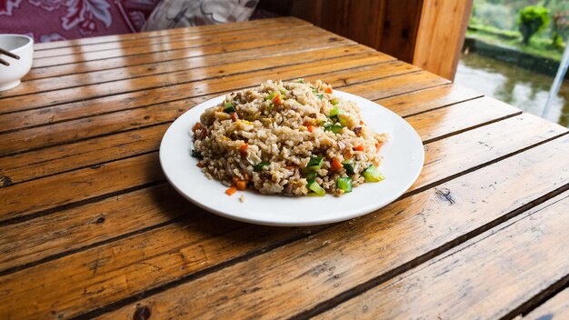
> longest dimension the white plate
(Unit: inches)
9.5 inches
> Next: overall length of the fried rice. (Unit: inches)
7.5 inches
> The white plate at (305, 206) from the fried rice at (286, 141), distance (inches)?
3.2 inches
